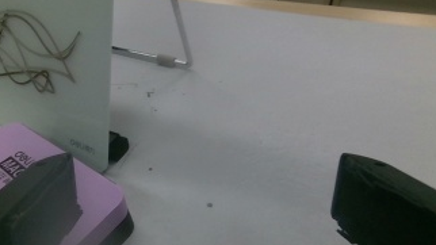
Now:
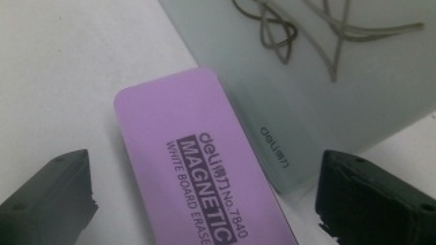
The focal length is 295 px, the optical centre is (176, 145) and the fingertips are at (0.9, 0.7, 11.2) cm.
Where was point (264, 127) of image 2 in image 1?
[71, 139]
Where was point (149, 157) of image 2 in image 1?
out of view
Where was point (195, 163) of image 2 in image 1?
[14, 169]
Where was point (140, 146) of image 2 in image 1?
out of view
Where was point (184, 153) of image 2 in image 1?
[5, 168]
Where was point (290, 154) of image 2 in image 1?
[90, 142]
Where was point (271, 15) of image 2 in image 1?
[34, 74]
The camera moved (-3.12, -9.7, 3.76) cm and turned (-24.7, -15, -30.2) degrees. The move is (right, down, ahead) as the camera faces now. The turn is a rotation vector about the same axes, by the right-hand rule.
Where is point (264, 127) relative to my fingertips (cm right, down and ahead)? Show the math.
Match in image 1: (71, 139)
Lens distortion: small
With the camera's turn undone = (71, 139) rotated by (24.7, 15, 30.2) degrees = (195, -27)
Parallax in y = -27 - 127 = -154 px
Pixels from centre = -27 - 145 = -172 px
Depth = (focal length * move down - pixels from centre * move ahead) / parallax = (295 * (-9.7) - (-172) * 3.76) / (-154) = (-2861.5 - (-646.72)) / (-154) = -2214.78 / (-154) = 14.4 cm
Right of the camera = (x - centre x) * depth / focal length = (264 - 176) * 14.4 / 295 = 4.3 cm
Down from the camera = (y - centre y) * depth / focal length = (127 - 145) * 14.4 / 295 = -0.9 cm
From the fingertips = (right, down, depth) - fingertips = (4.3, -0.9, 14.4) - (0.9, 0.7, 11.2) = (3.4, -1.6, 3.2) cm
Would closing now pinch that exact spot? no
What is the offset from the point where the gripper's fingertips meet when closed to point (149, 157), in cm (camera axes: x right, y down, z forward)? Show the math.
Match in image 1: out of view, so can't triangulate
Estimated depth: about 12.2 cm
Right of the camera = (x - centre x) * depth / focal length = (149 - 176) * 12.2 / 295 = -1.1 cm
Down from the camera = (y - centre y) * depth / focal length = (157 - 145) * 12.2 / 295 = 0.5 cm
From the fingertips = (right, down, depth) - fingertips = (-1.1, 0.5, 12.2) - (0.9, 0.7, 11.2) = (-2.0, -0.2, 1.0) cm
Would closing now pinch that exact spot? maybe
